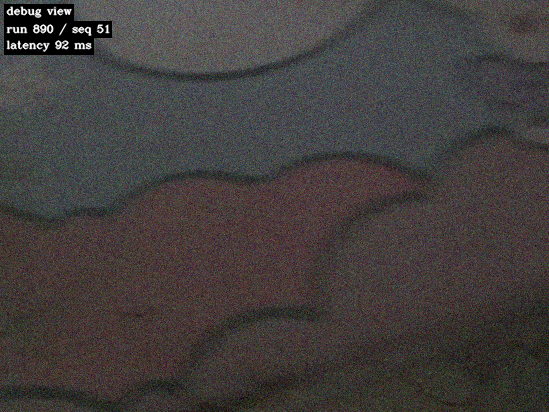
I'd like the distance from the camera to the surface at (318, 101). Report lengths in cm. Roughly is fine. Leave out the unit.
7
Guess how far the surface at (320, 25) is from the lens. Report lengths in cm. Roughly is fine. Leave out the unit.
7
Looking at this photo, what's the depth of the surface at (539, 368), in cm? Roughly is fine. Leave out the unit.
13
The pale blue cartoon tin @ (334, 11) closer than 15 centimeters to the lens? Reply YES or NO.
YES
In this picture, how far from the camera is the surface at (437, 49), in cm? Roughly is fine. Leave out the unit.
7
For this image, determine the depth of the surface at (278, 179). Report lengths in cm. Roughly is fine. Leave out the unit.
7
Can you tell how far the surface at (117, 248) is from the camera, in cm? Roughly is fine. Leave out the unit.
7
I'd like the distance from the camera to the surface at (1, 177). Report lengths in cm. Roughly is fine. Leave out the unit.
7
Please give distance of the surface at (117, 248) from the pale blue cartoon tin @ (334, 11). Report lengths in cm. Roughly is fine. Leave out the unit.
3
